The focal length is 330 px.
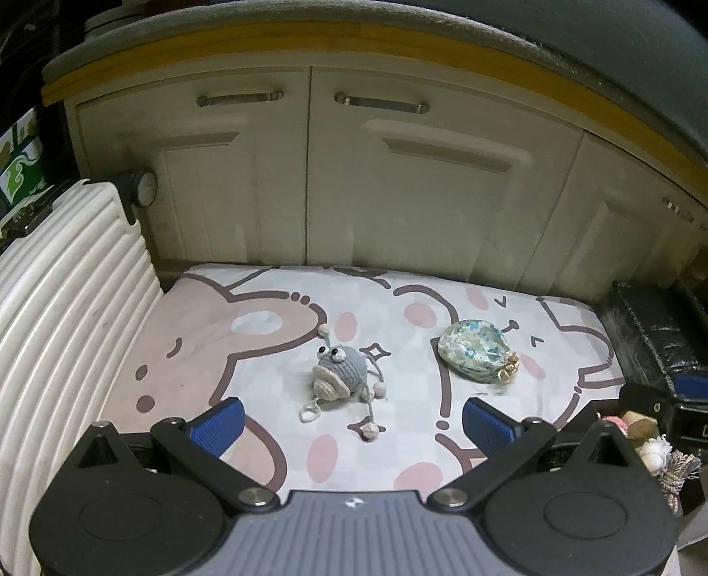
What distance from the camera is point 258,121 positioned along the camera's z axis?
32.9cm

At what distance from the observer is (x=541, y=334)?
0.45 meters

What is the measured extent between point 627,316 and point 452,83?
0.46 m

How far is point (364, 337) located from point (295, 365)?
93mm

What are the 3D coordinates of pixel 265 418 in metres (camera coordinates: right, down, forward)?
(-0.093, 0.095, 0.323)

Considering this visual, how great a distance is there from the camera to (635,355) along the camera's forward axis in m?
0.40

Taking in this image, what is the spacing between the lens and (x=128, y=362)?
0.35 meters

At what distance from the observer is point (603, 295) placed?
1.674ft

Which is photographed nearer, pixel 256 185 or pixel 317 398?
pixel 317 398

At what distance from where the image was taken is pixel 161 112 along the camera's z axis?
300 mm

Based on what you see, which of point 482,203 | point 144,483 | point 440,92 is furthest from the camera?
point 482,203

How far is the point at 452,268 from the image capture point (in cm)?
49.4

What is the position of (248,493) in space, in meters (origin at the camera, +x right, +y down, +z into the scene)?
(-0.023, 0.036, 0.062)

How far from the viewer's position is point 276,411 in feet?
1.08

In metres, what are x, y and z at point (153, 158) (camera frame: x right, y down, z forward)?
(-0.274, -0.226, 0.347)

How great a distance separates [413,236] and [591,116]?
12.13 inches

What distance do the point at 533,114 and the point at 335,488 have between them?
1.541 ft

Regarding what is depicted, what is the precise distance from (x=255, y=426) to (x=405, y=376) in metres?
0.18

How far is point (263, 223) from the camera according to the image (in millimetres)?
440

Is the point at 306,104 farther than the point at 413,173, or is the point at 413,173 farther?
the point at 413,173

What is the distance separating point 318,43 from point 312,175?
0.17 metres

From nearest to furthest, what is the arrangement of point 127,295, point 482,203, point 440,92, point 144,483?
point 144,483 < point 440,92 < point 127,295 < point 482,203

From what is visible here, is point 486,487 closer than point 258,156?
Yes
